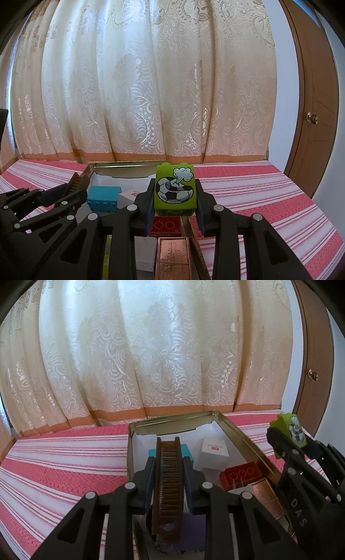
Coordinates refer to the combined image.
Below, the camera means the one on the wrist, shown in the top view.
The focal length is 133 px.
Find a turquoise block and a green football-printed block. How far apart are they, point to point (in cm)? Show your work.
Turquoise block: pixel (103, 197), depth: about 19.5 cm
Green football-printed block: pixel (174, 187), depth: about 9.6 cm
Offset in the image plane: about 13.4 cm
Depth offset = 19.5 - 9.6 = 9.9 cm
Distance = sqrt(offset in the image plane^2 + depth offset^2) = sqrt(13.4^2 + 9.9^2) = 16.7 cm
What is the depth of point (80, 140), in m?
0.34
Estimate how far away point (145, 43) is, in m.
0.24
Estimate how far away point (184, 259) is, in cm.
11.5
